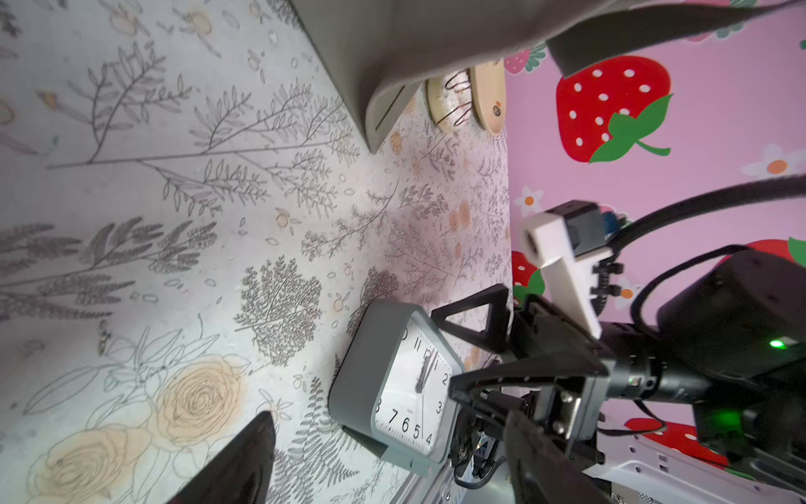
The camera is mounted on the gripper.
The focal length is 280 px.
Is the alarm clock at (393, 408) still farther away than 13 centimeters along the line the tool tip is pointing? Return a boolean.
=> false
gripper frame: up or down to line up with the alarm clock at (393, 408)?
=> down
